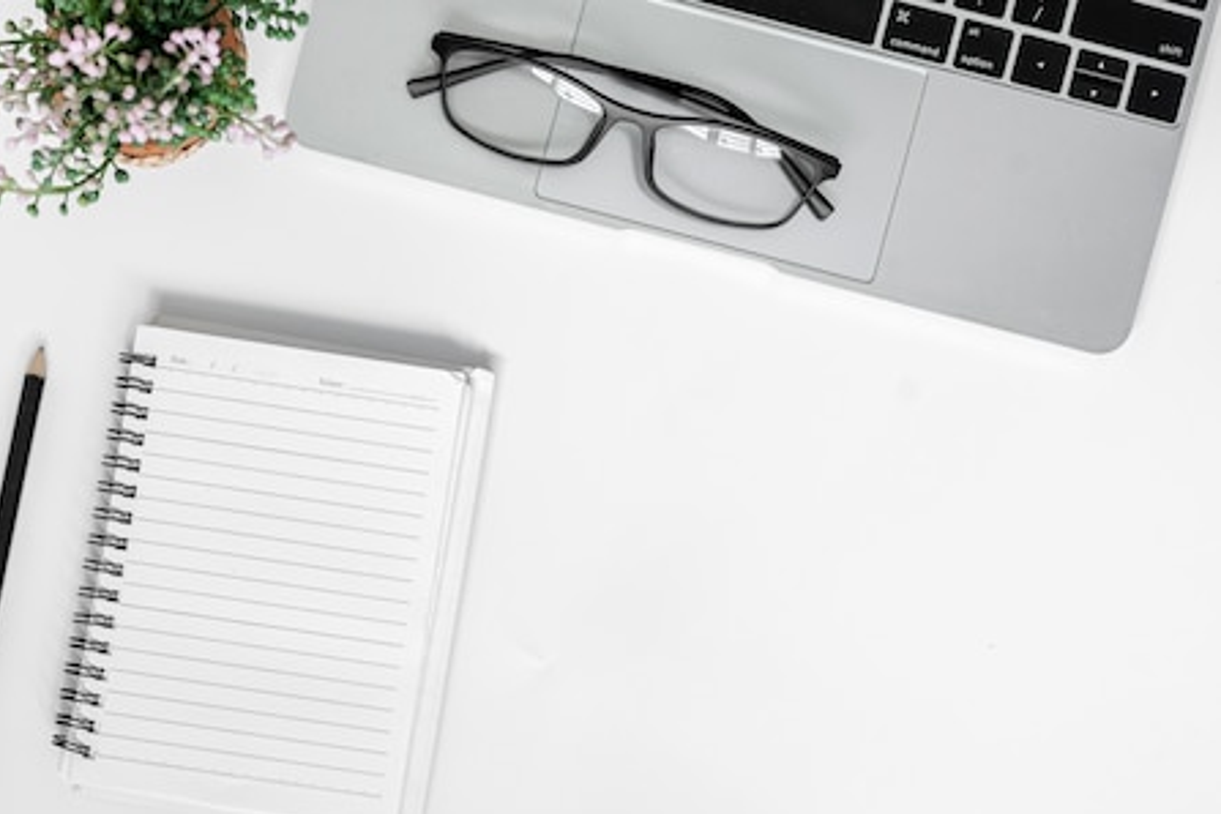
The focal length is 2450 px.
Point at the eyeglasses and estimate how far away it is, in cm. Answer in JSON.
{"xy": [605, 99], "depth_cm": 77.5}
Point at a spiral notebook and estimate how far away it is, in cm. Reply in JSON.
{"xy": [274, 583], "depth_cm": 80.5}
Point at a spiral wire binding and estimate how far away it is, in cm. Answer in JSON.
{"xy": [102, 561], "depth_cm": 80.8}
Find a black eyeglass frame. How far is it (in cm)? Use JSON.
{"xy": [648, 124], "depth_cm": 77.9}
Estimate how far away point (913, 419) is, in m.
0.809
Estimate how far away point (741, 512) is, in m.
0.810
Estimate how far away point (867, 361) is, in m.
0.808
